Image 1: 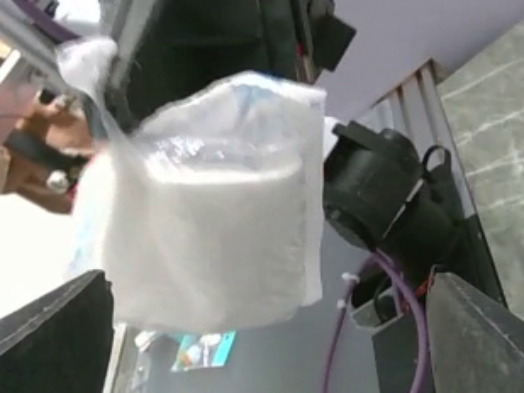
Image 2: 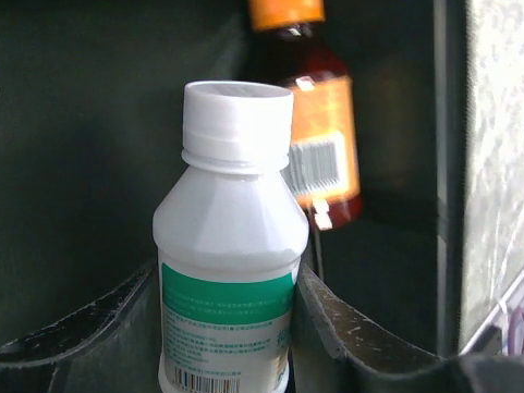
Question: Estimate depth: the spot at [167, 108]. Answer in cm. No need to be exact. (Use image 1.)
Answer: 17 cm.

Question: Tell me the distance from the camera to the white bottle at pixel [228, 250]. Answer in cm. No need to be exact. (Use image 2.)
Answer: 10 cm.

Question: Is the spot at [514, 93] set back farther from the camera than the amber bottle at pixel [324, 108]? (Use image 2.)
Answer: Yes.

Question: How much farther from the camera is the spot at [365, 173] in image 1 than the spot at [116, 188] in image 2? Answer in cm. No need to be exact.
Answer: 35 cm.

